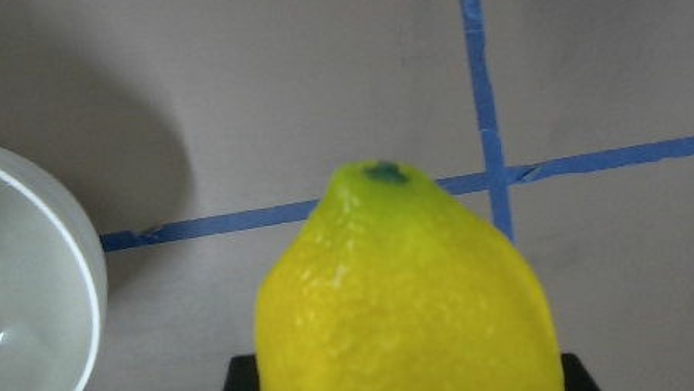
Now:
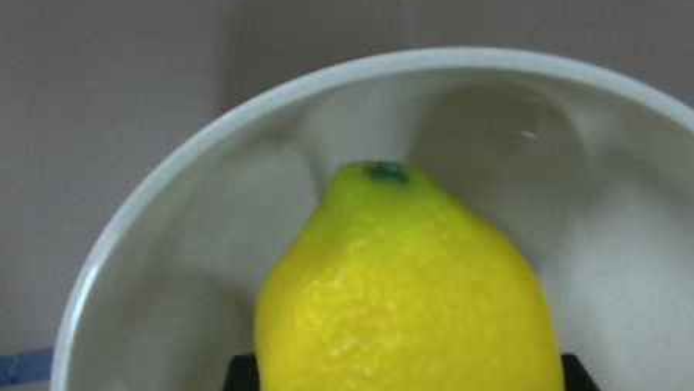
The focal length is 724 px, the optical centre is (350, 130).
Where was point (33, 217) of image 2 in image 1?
out of view
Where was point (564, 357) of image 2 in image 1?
on the gripper
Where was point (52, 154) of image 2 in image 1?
out of view
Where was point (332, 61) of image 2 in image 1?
out of view
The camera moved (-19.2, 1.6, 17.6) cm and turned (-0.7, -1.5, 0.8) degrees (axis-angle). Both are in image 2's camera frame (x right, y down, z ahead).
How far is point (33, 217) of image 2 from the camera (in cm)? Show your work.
Match in image 1: out of view, so can't triangulate
Depth: about 20.5 cm
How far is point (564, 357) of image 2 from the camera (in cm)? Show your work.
Match in image 1: it moves with the camera, so can't triangulate
Depth: about 15.1 cm
